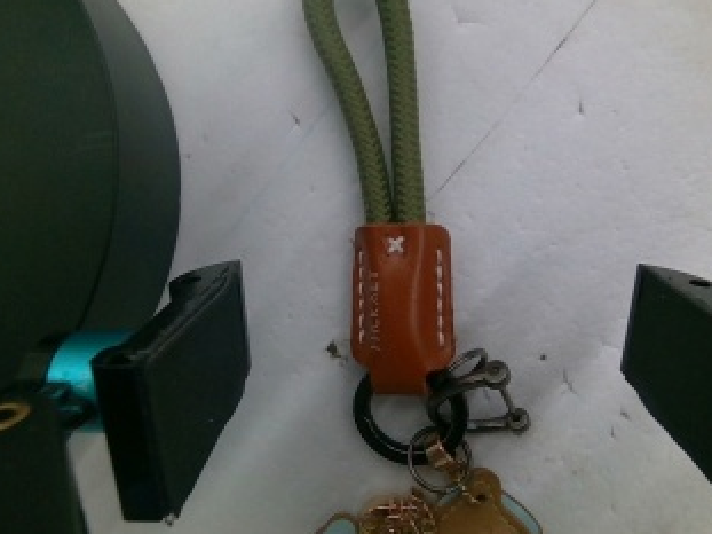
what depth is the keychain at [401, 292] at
11.0 cm.
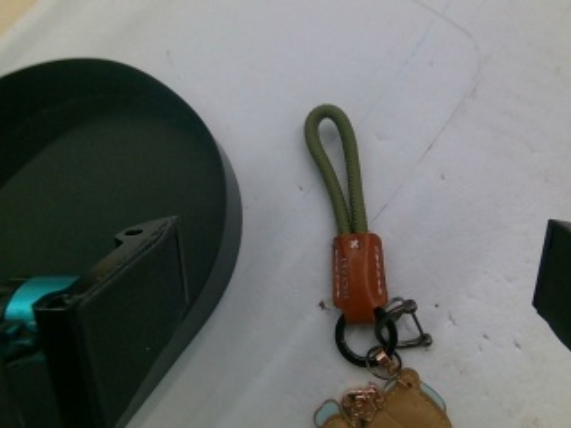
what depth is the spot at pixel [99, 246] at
20.1 cm.
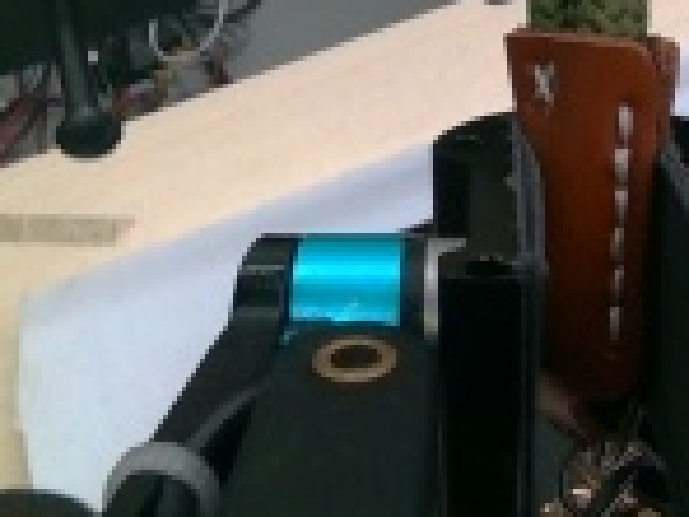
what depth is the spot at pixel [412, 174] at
37.4 cm.
